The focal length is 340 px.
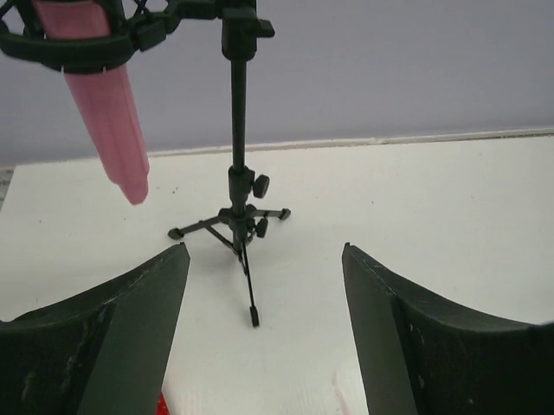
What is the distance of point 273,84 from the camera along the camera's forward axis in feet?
1.565

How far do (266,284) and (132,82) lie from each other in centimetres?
31.0

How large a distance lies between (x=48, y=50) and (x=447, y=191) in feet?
1.778

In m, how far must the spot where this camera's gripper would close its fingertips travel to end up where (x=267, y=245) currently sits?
0.303

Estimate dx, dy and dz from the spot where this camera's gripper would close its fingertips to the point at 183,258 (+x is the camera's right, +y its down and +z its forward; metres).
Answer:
(-0.035, 0.002, -0.003)

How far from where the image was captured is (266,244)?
0.452m

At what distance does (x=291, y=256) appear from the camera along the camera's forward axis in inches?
17.53

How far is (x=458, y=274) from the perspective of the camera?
45.4 centimetres

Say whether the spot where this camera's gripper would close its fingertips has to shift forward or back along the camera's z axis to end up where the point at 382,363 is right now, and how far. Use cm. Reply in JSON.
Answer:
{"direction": "back", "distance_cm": 5.4}

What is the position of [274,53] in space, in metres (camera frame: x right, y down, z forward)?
(-0.006, -0.206, 0.438)

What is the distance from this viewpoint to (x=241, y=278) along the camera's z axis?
421mm

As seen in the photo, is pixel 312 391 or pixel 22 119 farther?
pixel 22 119

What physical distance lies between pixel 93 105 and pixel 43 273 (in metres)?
0.303

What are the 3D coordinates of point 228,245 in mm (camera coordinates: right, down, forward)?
(-63, 41, 420)

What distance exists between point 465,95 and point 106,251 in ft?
1.961

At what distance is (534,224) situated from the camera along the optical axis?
519mm

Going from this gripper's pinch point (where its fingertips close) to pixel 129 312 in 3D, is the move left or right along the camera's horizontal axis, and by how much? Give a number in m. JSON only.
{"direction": "left", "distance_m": 0.035}

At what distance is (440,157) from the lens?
583 millimetres

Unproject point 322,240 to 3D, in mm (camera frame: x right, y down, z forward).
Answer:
(59, 40, 464)

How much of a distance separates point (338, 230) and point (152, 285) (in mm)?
387

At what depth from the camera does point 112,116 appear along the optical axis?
7.90 inches

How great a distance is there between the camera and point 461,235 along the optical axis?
493mm

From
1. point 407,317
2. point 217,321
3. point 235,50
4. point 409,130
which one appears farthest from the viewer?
point 409,130

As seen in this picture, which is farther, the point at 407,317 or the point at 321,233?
the point at 321,233

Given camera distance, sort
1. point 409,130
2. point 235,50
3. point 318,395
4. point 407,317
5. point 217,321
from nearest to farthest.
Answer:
point 407,317 < point 235,50 < point 318,395 < point 217,321 < point 409,130

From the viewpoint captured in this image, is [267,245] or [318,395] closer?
[318,395]

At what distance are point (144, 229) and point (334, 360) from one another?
0.947ft
